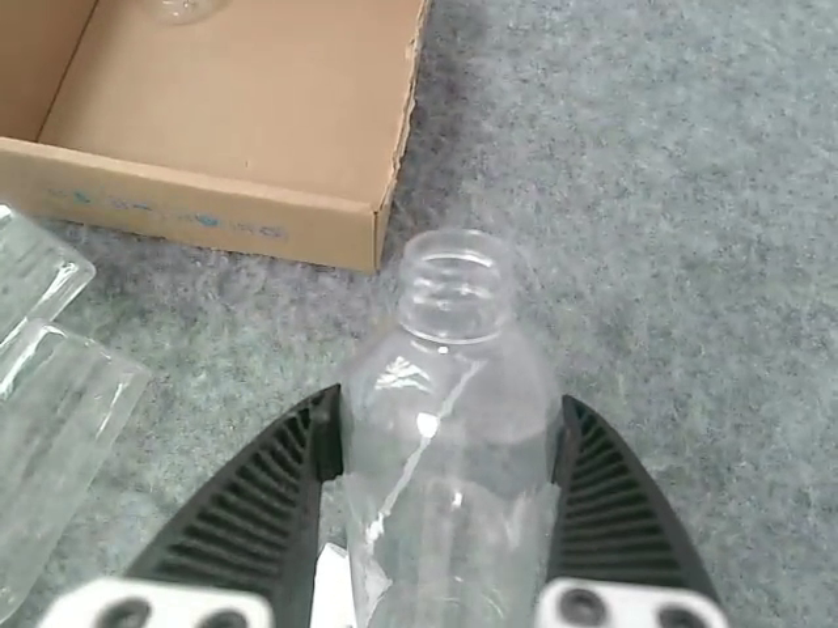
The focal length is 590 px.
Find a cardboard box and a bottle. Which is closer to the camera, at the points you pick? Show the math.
Cardboard box: pixel (245, 130), depth ≈ 26.3 cm
Bottle: pixel (449, 421), depth ≈ 12.2 cm
Compare the depths: 12.2 < 26.3
Closer to the camera: bottle
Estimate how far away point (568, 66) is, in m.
0.286
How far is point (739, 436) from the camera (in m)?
0.231
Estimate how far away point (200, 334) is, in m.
0.235
